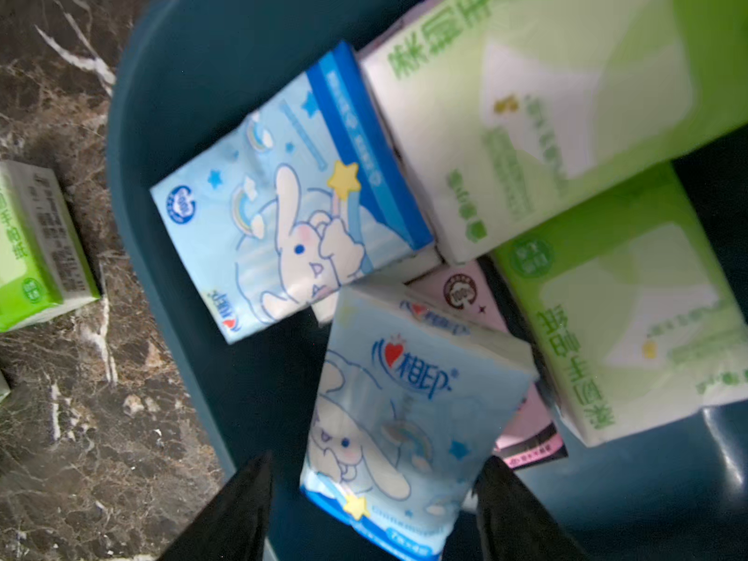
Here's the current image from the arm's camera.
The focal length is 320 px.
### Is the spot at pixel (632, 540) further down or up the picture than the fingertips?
In the picture, the spot at pixel (632, 540) appears further down.

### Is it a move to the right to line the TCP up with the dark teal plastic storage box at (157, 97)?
Nope.

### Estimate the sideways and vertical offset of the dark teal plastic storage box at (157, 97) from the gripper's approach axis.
The gripper should go 61 mm left and 93 mm up.

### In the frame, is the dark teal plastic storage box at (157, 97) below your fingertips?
Nope.

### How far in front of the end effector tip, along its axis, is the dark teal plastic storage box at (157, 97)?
Close to 39 mm.

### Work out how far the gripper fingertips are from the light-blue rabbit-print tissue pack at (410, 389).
Approximately 30 mm.

